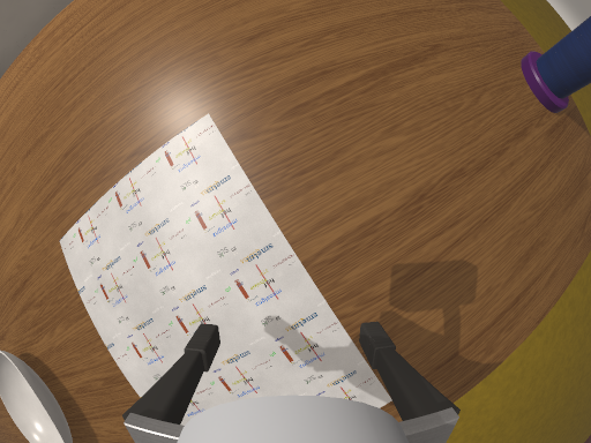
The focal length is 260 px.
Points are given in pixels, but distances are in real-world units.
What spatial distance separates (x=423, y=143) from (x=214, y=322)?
22.6 centimetres

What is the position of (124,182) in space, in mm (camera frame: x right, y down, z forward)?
(-154, -35, 194)

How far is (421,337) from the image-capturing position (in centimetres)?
18.2

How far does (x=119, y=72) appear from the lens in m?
0.205

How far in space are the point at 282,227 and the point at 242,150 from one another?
0.225 ft

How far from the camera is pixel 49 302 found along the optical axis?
0.187m

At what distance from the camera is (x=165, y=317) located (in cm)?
18.5

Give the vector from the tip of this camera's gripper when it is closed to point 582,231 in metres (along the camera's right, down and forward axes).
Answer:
(0.379, -0.049, 0.056)

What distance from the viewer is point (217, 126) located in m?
0.197

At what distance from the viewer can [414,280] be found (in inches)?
7.30

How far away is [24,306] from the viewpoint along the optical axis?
187mm

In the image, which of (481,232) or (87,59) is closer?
(481,232)

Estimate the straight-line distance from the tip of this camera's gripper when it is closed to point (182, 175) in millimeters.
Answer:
148

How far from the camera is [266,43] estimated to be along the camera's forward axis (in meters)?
0.203

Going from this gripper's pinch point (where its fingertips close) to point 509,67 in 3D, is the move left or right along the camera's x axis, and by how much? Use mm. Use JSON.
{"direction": "right", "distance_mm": 271}

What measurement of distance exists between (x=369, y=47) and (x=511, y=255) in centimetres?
24.3

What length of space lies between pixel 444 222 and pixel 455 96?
0.127 metres

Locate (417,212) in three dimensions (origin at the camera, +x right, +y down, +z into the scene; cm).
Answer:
(9.7, -0.7, 18.9)

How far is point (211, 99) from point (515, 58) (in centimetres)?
38.2

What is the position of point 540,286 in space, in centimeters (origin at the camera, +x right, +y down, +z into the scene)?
(26.5, 7.0, 18.1)

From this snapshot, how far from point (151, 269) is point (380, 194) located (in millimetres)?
195

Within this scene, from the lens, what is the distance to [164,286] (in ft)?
0.615
